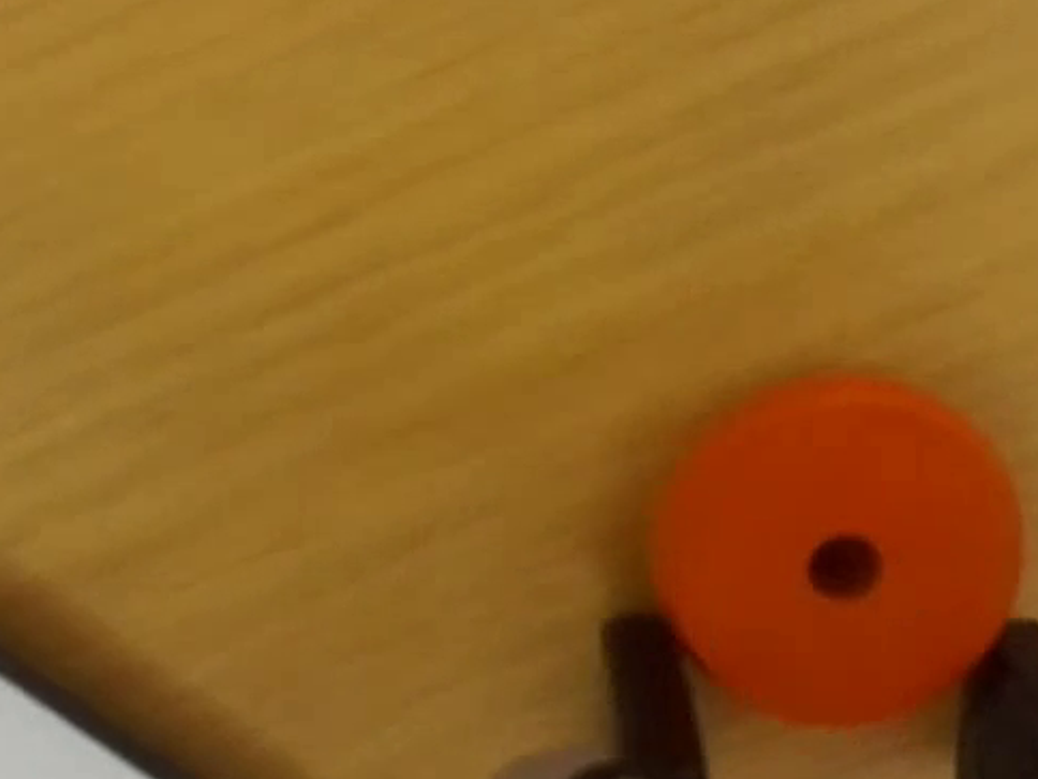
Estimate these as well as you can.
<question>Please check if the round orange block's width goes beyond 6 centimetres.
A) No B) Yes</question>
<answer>A</answer>
